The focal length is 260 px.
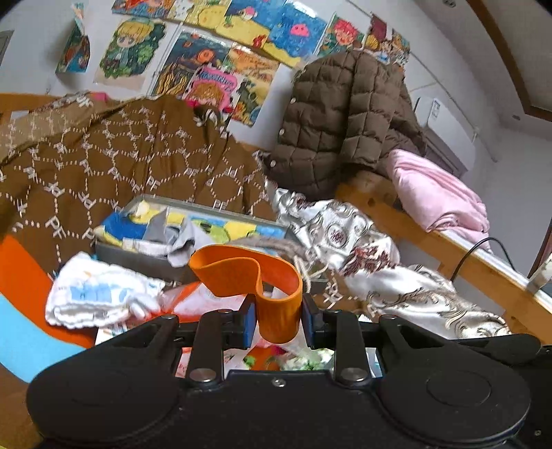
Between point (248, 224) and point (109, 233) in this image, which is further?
point (248, 224)

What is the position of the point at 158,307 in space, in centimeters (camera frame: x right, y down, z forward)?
(-11.0, 6.4, 20.9)

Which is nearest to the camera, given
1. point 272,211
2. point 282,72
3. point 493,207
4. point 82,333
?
point 82,333

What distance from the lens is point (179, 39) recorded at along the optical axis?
869 millimetres

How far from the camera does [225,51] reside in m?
0.973

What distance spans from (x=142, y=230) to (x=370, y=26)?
1.663 meters

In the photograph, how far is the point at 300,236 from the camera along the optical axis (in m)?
0.648

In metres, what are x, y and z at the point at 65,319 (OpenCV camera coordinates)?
(-0.203, 0.077, 0.171)

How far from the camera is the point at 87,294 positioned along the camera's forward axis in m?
0.187

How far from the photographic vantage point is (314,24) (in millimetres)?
1029

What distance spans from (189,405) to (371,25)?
1.815 metres

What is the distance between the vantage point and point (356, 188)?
81.4 cm

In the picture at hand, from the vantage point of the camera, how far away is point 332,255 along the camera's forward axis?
597 mm

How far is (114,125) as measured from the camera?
1.728 feet

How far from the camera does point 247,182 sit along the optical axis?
0.681m

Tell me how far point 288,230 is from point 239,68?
92.4cm

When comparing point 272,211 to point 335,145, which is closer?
point 272,211

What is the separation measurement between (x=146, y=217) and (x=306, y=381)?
1.726 feet

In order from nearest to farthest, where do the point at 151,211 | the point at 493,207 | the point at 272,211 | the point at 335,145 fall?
the point at 151,211 → the point at 272,211 → the point at 335,145 → the point at 493,207

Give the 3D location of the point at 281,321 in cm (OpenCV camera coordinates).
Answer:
(0.0, 4.3, 12.8)

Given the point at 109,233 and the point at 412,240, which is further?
the point at 412,240

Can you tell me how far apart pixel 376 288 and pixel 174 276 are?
0.346 metres

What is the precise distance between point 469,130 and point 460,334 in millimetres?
2396
